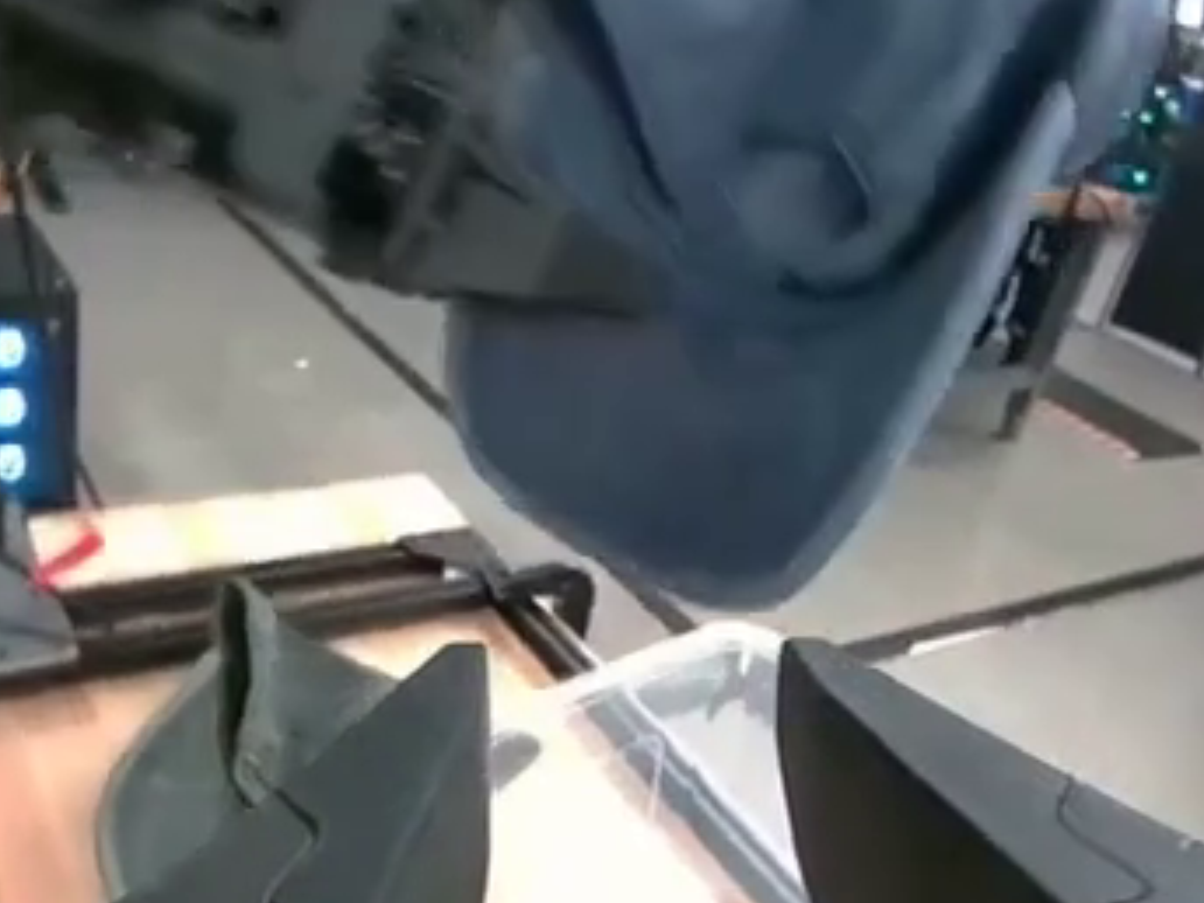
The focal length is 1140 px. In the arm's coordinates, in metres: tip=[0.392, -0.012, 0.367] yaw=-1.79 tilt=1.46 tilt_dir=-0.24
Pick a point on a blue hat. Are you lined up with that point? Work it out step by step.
Blue hat: at (796, 236)
Going straight down, the gripper lands: below the picture
Gap right in the picture ~ 0.054 m
Gap up in the picture ~ 0.208 m
Picture right, in the arm's axes = (cos(yaw), sin(yaw)) = (cos(-1.79), sin(-1.79)) = (-0.217, -0.976)
Picture up, in the arm's axes = (-sin(yaw), cos(yaw)) = (0.976, -0.217)
Move = gap right * picture right + gap up * picture up = 0.054 * (-0.217, -0.976) + 0.208 * (0.976, -0.217) = (0.191, -0.098) m
Target = tip + move = (0.392, -0.012) + (0.191, -0.098) = (0.583, -0.110) m
Length of the move = sqrt(0.191**2 + (-0.098)**2) = 0.215 m
Lined up (within 0.02 m)? 0.215 >= 0.02, so no
